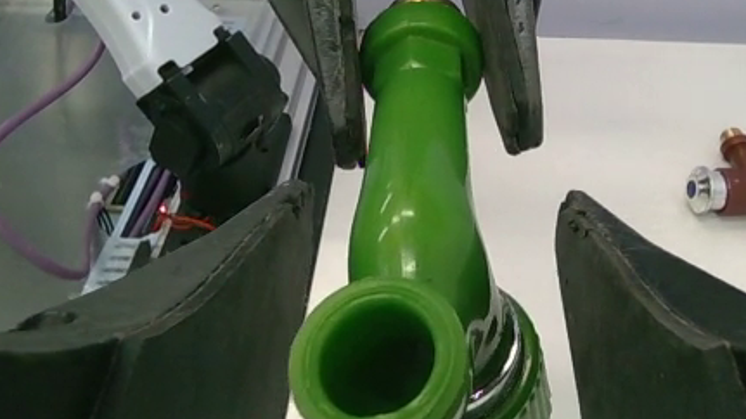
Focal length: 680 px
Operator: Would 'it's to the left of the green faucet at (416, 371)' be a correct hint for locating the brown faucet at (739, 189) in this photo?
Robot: no
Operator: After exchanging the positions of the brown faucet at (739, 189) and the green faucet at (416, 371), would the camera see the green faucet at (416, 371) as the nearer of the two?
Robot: no
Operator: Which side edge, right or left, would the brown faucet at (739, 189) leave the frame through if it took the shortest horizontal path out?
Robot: right
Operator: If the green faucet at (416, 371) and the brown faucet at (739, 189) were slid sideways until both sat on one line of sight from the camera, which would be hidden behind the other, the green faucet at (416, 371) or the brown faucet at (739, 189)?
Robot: the brown faucet
